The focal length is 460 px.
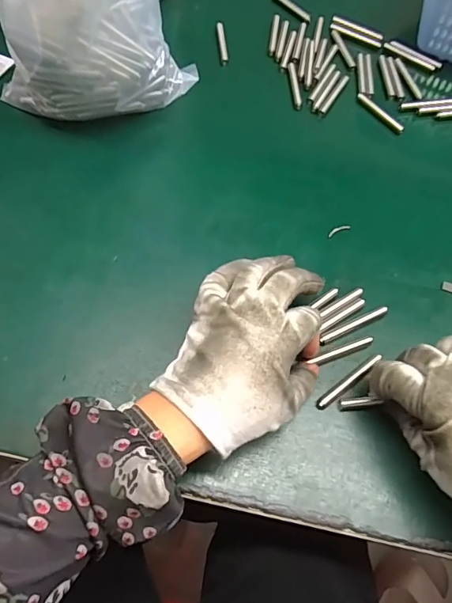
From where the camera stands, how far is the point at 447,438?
0.247 meters

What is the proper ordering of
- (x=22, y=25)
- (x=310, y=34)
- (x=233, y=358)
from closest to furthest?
(x=233, y=358) → (x=22, y=25) → (x=310, y=34)

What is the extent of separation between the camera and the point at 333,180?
41.4 centimetres

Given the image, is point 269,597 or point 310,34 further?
point 310,34

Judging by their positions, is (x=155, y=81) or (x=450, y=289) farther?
(x=155, y=81)

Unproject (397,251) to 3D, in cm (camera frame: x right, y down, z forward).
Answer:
(13.9, -4.1, 37.3)

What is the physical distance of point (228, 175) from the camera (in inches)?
16.51

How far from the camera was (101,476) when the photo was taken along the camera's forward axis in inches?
9.08

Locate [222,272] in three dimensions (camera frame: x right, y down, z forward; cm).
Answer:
(-0.2, -2.0, 32.0)

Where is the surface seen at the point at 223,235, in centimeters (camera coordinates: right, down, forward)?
(-0.2, -5.5, 38.4)

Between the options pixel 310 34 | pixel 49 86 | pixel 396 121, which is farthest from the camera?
pixel 310 34

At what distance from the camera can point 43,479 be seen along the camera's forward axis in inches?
9.13

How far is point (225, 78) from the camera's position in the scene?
0.467 metres

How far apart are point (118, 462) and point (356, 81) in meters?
0.424

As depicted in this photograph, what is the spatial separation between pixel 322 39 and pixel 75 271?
0.359 metres

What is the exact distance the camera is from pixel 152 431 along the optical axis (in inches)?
9.67

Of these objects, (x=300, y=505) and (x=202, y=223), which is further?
(x=202, y=223)

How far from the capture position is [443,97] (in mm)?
455

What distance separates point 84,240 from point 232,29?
0.294m

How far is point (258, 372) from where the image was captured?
263 mm

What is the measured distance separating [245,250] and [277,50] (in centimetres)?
24.8

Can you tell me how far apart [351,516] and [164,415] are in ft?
0.450

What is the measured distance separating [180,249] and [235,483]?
0.612 feet
